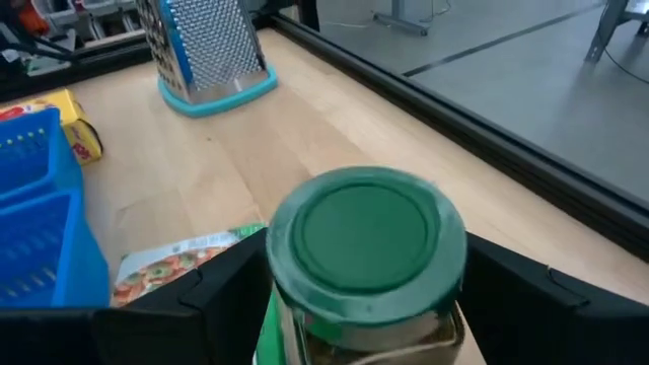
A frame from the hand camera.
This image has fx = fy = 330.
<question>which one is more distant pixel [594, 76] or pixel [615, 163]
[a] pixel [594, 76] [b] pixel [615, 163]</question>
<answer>a</answer>
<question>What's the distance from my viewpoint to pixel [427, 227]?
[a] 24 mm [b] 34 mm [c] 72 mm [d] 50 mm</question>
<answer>c</answer>
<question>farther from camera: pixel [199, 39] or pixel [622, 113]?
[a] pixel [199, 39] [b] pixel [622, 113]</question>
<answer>b</answer>
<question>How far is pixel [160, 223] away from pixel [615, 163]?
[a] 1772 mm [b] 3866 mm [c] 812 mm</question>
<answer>a</answer>
